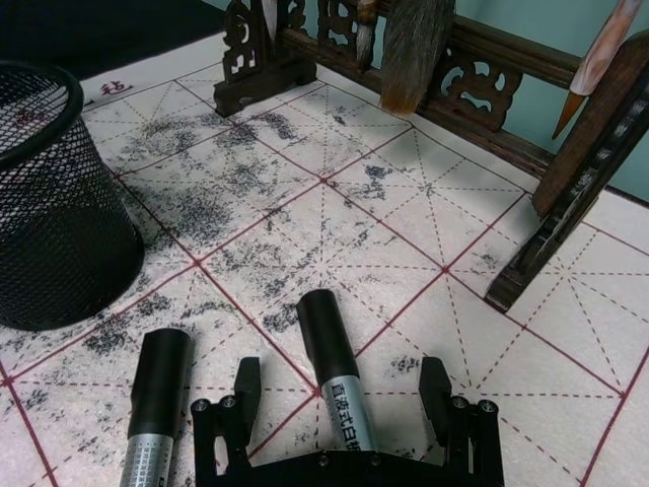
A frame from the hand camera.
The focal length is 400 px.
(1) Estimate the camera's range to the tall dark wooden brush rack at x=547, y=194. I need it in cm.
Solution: Around 20.2 centimeters
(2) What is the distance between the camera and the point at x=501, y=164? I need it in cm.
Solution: Around 29.0 centimeters
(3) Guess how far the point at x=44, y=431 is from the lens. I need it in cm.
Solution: Around 16.7 centimeters
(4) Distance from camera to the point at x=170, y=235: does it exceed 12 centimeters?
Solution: Yes
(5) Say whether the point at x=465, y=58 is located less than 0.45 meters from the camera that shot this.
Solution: Yes
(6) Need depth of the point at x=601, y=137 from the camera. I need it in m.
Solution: Around 0.166 meters
